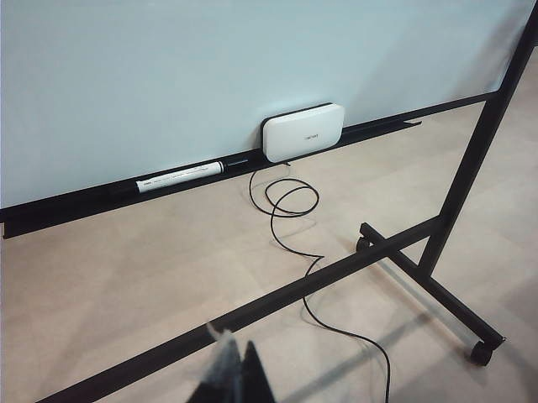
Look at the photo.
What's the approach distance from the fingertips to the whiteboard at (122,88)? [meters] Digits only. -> 0.334
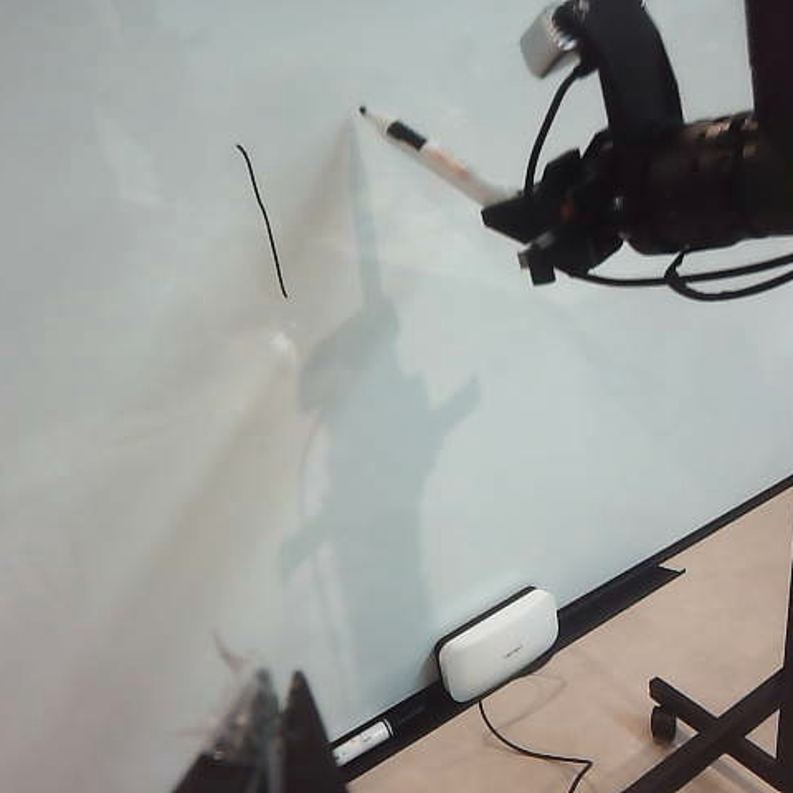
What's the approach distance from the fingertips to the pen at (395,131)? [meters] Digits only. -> 0.447
